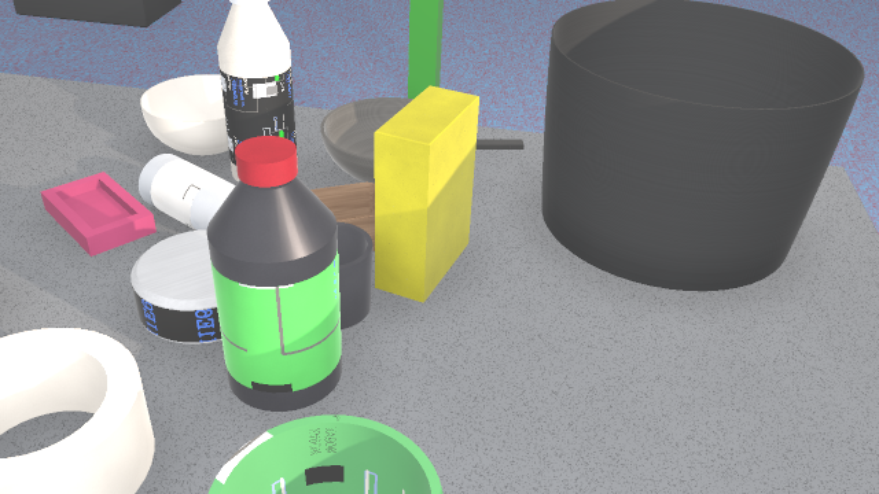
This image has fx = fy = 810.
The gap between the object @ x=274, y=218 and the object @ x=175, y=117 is 9.2 inches.
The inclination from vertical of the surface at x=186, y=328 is 0°.
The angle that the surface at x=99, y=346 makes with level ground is 0°.
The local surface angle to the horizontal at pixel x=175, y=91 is 83°.
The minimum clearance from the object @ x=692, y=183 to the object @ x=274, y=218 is 7.6 inches.
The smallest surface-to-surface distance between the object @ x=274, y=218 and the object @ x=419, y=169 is 2.5 inches.
